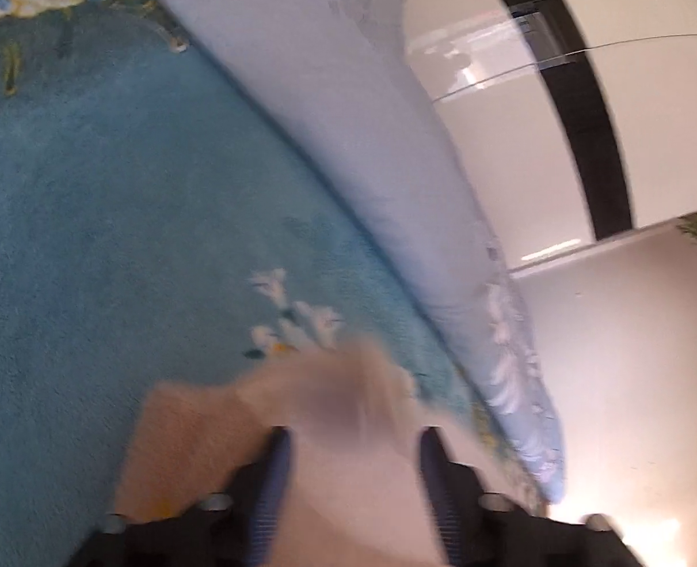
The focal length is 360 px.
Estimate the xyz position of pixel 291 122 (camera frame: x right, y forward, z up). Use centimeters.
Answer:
(-4.8, 28.5, 14.1)

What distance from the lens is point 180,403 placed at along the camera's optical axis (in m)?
0.124

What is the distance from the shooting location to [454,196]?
573 millimetres

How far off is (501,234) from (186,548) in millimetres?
1832

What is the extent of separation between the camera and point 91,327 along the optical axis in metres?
0.104

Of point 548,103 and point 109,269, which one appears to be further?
point 548,103

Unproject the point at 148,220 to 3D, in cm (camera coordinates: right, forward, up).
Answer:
(-9.0, 14.3, 3.2)

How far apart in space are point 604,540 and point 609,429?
2.481 metres

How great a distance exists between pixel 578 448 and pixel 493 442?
1.959m

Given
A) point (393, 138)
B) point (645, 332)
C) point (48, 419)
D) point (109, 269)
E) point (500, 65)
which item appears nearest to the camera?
point (48, 419)

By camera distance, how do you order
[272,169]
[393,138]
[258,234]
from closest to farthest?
[258,234] → [272,169] → [393,138]

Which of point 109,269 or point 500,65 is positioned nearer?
point 109,269

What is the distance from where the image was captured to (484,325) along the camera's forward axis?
17.06 inches

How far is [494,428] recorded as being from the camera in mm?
517

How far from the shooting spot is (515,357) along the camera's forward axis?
530mm

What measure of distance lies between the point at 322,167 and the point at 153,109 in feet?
0.557

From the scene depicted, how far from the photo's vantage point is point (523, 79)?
1.182 meters

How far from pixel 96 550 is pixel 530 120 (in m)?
1.693

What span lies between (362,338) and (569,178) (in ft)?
5.389

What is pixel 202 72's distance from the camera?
214 millimetres

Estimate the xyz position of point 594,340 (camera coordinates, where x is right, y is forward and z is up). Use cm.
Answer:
(190.2, 225.6, -36.3)

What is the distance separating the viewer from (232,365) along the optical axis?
155mm

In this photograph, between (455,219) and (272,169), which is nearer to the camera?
(272,169)
